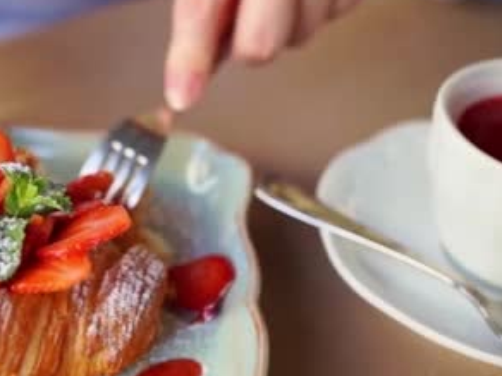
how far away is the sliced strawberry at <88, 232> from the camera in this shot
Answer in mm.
535mm
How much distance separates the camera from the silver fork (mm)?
600mm
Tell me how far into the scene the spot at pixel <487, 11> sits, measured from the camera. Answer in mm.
774mm
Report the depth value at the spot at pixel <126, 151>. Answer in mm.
602mm
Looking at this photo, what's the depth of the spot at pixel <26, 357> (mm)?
525mm
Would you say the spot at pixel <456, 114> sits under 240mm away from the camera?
Nope
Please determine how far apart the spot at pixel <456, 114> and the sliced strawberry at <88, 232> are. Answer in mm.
155mm
